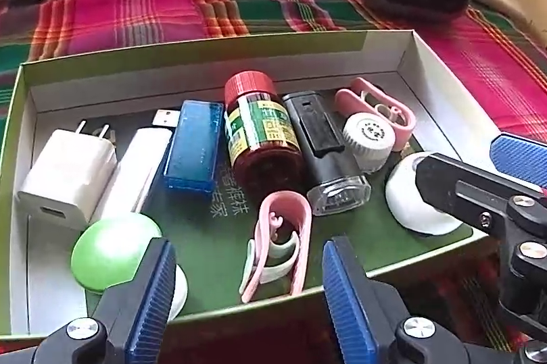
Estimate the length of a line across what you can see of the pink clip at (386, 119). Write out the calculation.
True size ≈ 4.6 cm
Edges: (343, 88), (410, 136)
Size in pixels = √((410 − 343)² + (136 − 88)²) = 82 px
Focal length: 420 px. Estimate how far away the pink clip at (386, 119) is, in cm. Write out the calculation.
Distance = focal length × true size / size in pixels = 420 × 4.6 / 82 = 23.6 cm
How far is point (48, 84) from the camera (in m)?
0.208
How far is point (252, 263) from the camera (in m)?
0.157
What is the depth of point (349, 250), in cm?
10.8
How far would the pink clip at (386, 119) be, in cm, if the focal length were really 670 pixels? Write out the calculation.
Distance = focal length × true size / size in pixels = 670 × 4.6 / 82 = 37.6 cm
